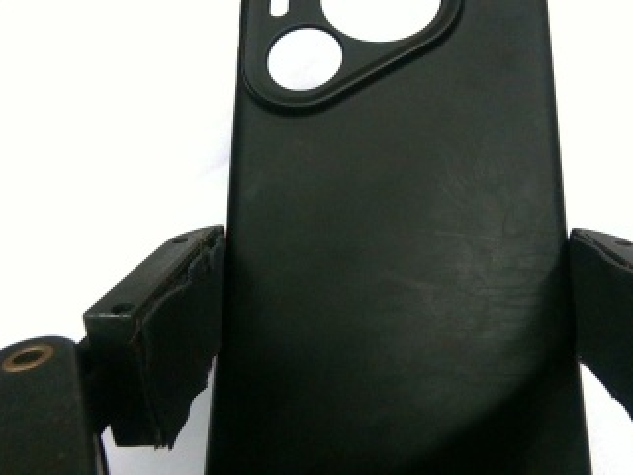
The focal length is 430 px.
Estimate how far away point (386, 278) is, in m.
0.08
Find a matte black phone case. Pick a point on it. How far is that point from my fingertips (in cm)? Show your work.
Where the fingertips would meet: at (390, 266), depth ≈ 11.4 cm
Matte black phone case: at (398, 367), depth ≈ 8.0 cm
Ahead = object depth - fingertip depth = 8.0 - 11.4 = -3.4 cm
Right of the fingertips ≈ -0.1 cm
Down from the fingertips ≈ 1.6 cm
Straight-line distance = sqrt(ahead^2 + right^2 + down^2) = sqrt((-3.4)^2 + (-0.1)^2 + 1.6^2) = 3.8 cm
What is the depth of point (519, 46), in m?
0.09
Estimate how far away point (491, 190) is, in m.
0.09
